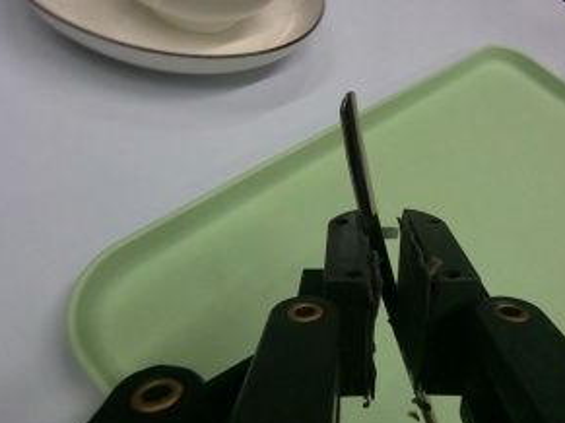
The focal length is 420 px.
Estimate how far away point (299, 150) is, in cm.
22.1
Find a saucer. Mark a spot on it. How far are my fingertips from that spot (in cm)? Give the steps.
Where the fingertips would meet: pixel (379, 261), depth ≈ 11.4 cm
Saucer: pixel (113, 26), depth ≈ 24.4 cm
Ahead = object depth - fingertip depth = 24.4 - 11.4 = 13.0 cm
Right of the fingertips ≈ -14.4 cm
Down from the fingertips ≈ -12.9 cm
Straight-line distance = sqrt(ahead^2 + right^2 + down^2) = sqrt(13.0^2 + (-14.4)^2 + (-12.9)^2) = 23.3 cm
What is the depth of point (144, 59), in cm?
21.0
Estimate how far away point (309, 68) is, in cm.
28.5
